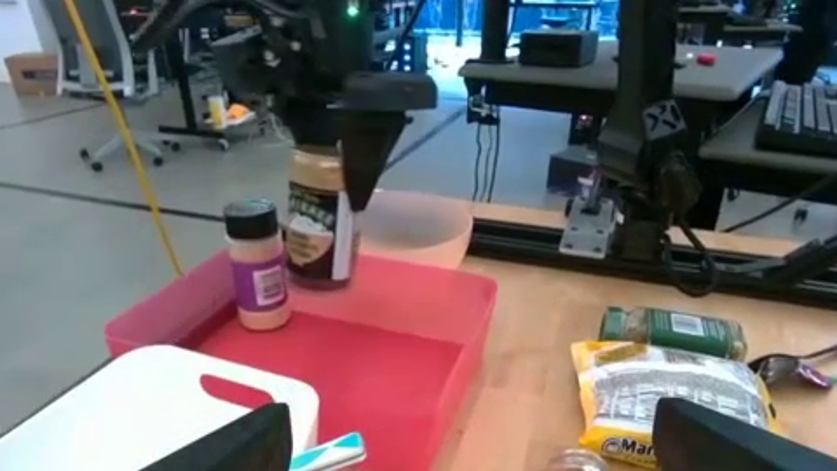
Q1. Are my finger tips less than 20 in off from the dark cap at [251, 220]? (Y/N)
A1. Y

